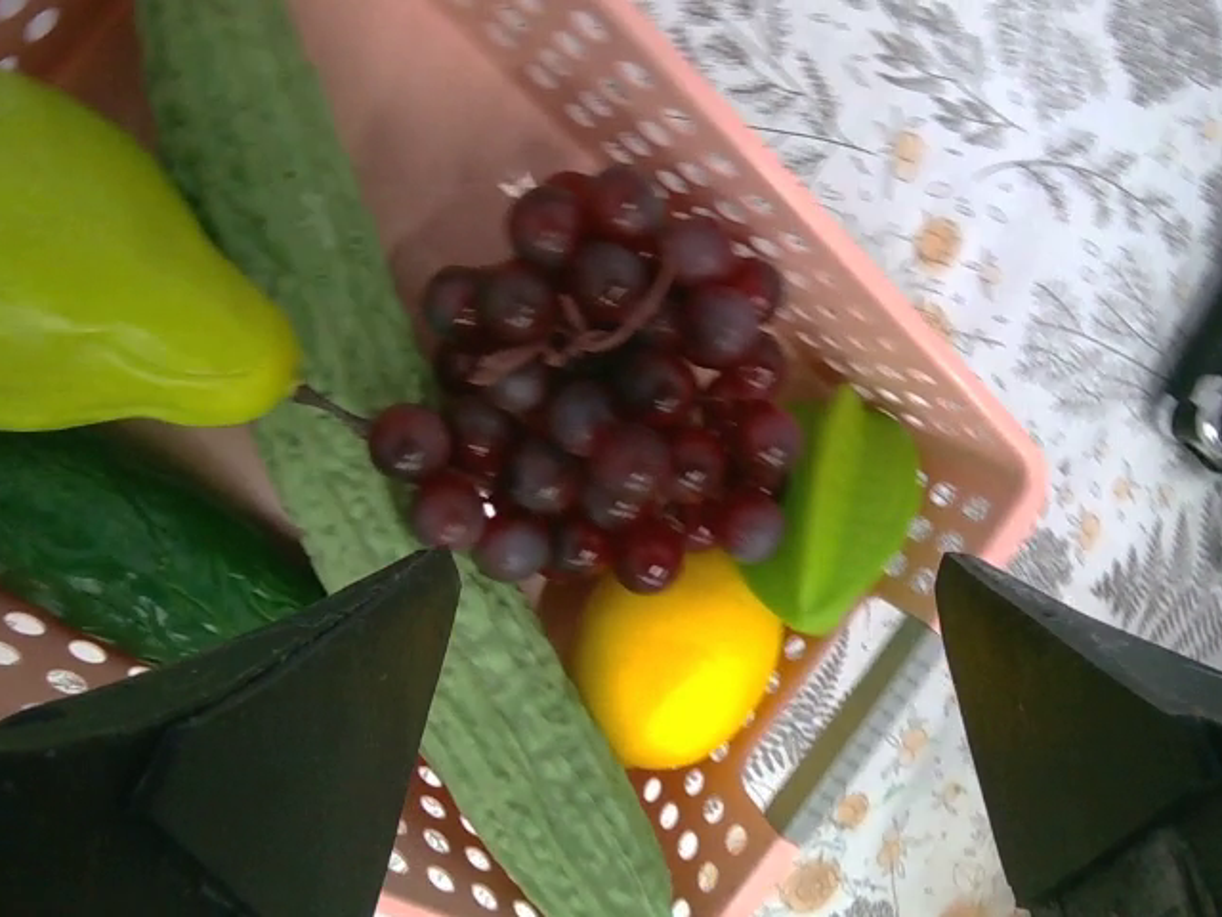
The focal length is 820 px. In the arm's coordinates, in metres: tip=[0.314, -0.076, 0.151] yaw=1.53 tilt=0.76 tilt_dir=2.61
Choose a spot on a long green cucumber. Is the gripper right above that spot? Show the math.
Long green cucumber: at (56, 511)
Where the gripper would land: (578, 478)
Gap right in the image ≈ -0.122 m
Gap up in the image ≈ -0.002 m
Image right, in the arm's axes = (cos(yaw), sin(yaw)) = (cos(1.53), sin(1.53)) = (0.041, 0.999)
Image up, in the arm's axes = (-sin(yaw), cos(yaw)) = (-0.999, 0.041)
Move = gap right · image right + gap up · image up = -0.122 · (0.041, 0.999) + (-0.002) · (-0.999, 0.041) = (-0.003, -0.122) m
New position = tip + move = (0.314, -0.076) + (-0.003, -0.122) = (0.311, -0.198) m
Length of the move = √((-0.003)² + (-0.122)²) = 0.122 m
Lined up (within 0.02 m)? 0.122 ≥ 0.02, so no
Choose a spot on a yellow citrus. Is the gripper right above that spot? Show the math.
Yellow citrus: at (674, 660)
Where the gripper would land: (578, 478)
Gap right in the image ≈ 0.028 m
Gap up in the image ≈ -0.060 m
Image right, in the arm's axes = (cos(yaw), sin(yaw)) = (cos(1.53), sin(1.53)) = (0.041, 0.999)
Image up, in the arm's axes = (-sin(yaw), cos(yaw)) = (-0.999, 0.041)
Move = gap right · image right + gap up · image up = 0.028 · (0.041, 0.999) + (-0.060) · (-0.999, 0.041) = (0.061, 0.026) m
New position = tip + move = (0.314, -0.076) + (0.061, 0.026) = (0.375, -0.050) m
Length of the move = √(0.061² + 0.026²) = 0.066 m
Lined up (within 0.02 m)? 0.066 ≥ 0.02, so no
